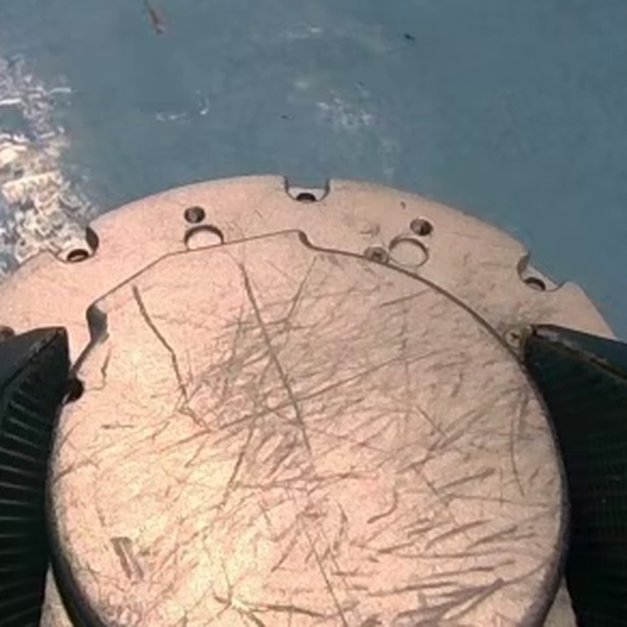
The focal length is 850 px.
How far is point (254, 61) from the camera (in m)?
0.192
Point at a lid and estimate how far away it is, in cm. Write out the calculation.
Pixel: (308, 477)
Edge pixels: (68, 413), (550, 594)
Size in pixels = sqrt((550 - 68)^2 + (594 - 413)^2) = 515 px
Real size ≈ 5.2 cm
Depth = focal length * real size / size in pixels = 850 * 5.2 / 515 = 8.6 cm
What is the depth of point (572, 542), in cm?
8.8
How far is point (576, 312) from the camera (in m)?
0.107
